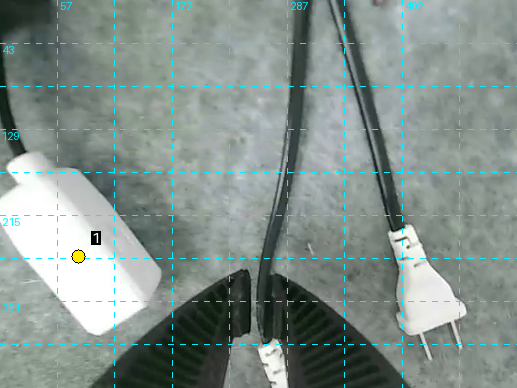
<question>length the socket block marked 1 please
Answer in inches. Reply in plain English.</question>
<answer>About 2.3 inches.</answer>
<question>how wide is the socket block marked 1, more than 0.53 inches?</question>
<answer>Yep</answer>
